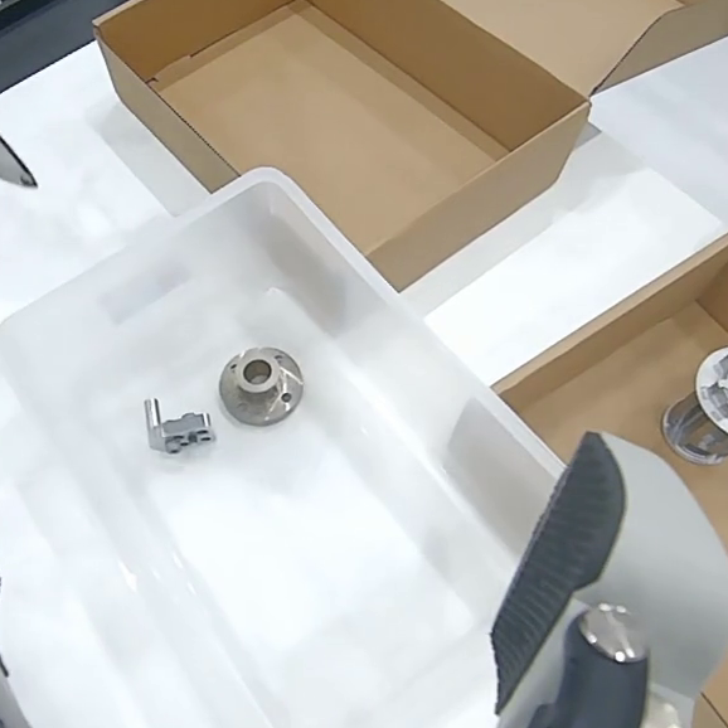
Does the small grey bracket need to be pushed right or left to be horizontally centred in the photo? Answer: Right
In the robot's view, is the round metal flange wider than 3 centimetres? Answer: Yes
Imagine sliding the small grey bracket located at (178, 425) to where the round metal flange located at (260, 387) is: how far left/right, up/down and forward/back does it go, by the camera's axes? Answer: 5 centimetres right, 2 centimetres up, 1 centimetre forward
